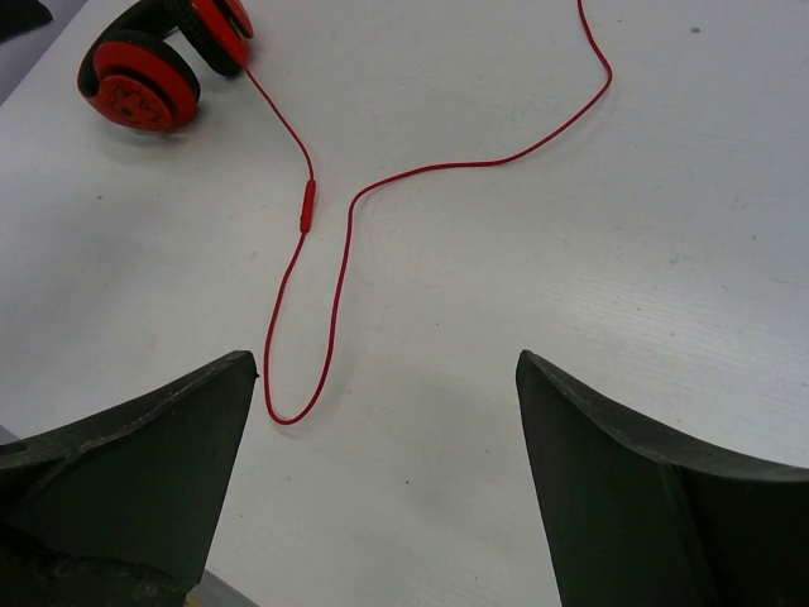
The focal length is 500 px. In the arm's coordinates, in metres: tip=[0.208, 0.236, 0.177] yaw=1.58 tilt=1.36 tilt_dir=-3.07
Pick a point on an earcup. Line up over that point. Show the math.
Earcup: pixel (204, 41)
Where the gripper would land: (471, 458)
Offset right in the picture ≈ -0.208 m
Offset up in the picture ≈ 0.358 m
Picture right, in the arm's axes = (cos(yaw), sin(yaw)) = (cos(1.58), sin(1.58)) = (-0.009, 1.000)
Picture up, in the arm's axes = (-sin(yaw), cos(yaw)) = (-1.000, -0.009)
Move = offset right · picture right + offset up · picture up = -0.208 · (-0.009, 1.000) + 0.358 · (-1.000, -0.009) = (-0.356, -0.211) m
New position = tip + move = (0.208, 0.236) + (-0.356, -0.211) = (-0.148, 0.025) m
Distance to move = √((-0.356)² + (-0.211)²) = 0.414 m
Lined up before the move (within 0.02 m)? 0.414 ≥ 0.02, so no
